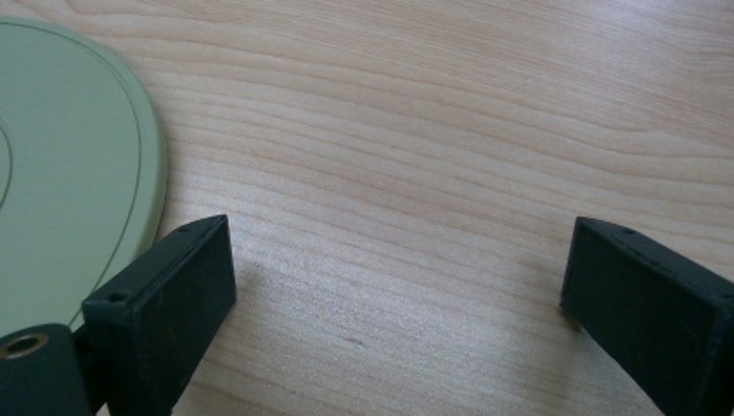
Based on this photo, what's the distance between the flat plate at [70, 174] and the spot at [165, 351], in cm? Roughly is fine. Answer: 7 cm.
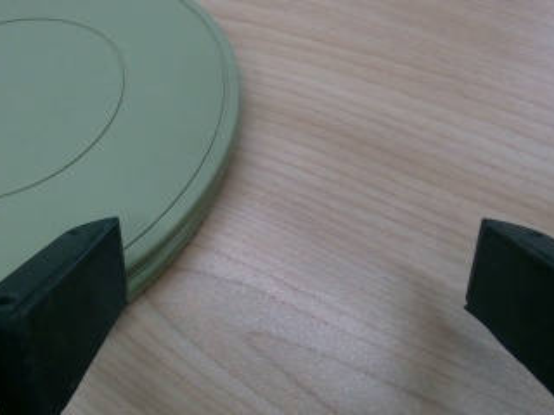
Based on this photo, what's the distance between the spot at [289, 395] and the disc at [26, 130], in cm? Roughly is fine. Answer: 10 cm.
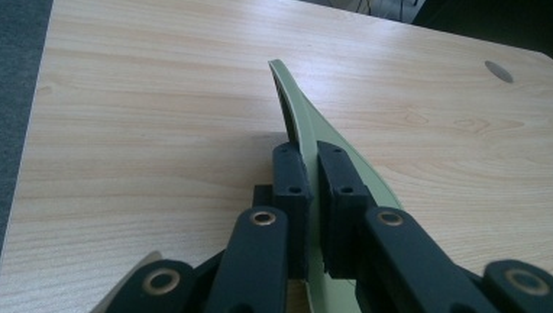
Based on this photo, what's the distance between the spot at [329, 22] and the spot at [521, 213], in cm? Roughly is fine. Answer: 27 cm.
